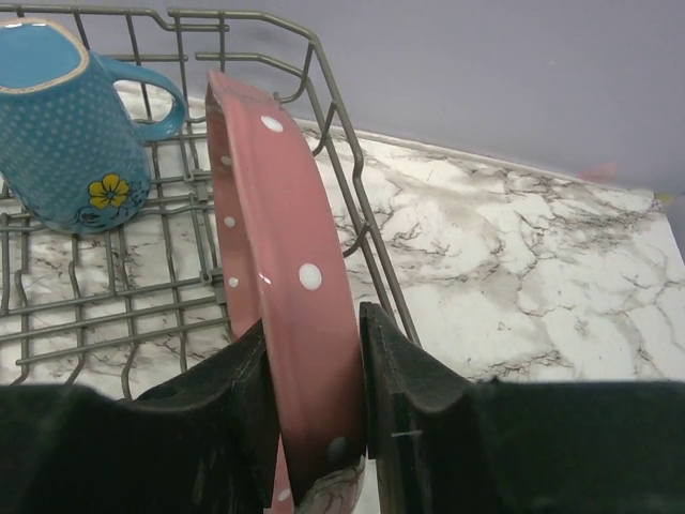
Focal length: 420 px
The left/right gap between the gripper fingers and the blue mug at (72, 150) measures 0.141 m left.
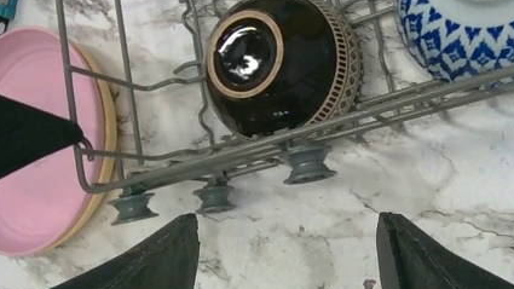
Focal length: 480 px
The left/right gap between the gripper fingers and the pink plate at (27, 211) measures 0.252 m left.
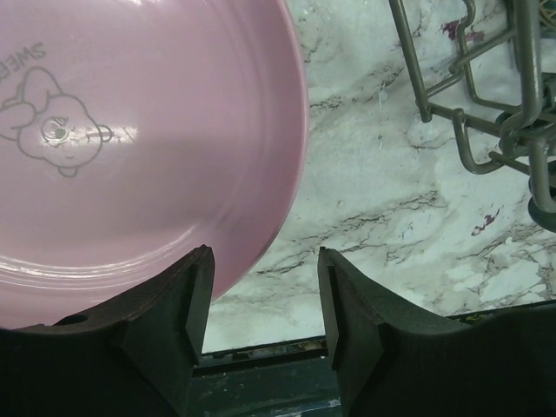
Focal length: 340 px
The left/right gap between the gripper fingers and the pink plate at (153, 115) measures 0.047 m left.
